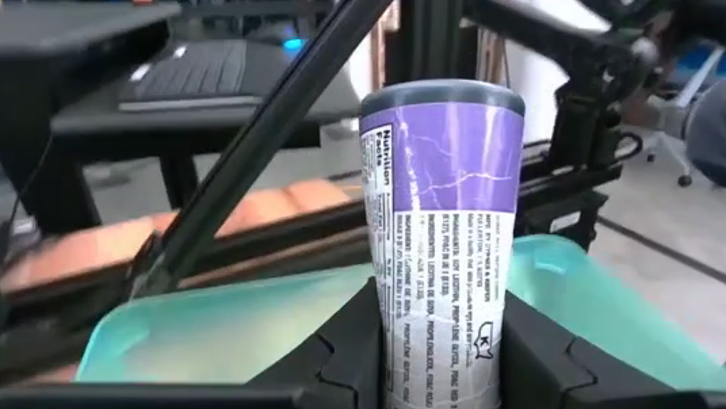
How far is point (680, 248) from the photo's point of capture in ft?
5.921

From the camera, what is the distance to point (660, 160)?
2694mm

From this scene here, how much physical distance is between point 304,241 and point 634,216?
2209 mm

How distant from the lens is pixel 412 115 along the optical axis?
74 mm

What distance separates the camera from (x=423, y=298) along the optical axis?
7.4 cm

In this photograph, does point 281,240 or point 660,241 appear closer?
point 281,240

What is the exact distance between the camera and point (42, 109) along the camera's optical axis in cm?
49.7

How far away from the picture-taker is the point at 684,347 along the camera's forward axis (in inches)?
7.28

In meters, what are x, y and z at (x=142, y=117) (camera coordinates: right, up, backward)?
(-0.247, 0.098, -0.511)

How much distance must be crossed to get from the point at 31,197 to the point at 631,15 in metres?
0.649

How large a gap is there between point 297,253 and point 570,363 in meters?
0.298

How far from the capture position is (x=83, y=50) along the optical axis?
0.565 metres

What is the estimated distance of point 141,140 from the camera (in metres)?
0.516

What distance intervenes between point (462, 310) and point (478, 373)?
1.1cm

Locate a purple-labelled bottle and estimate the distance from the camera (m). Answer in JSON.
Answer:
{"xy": [440, 245], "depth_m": 0.073}

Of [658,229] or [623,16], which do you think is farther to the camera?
[658,229]

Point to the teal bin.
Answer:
(221, 333)

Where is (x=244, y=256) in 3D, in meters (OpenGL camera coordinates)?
(-0.090, -0.040, -0.338)
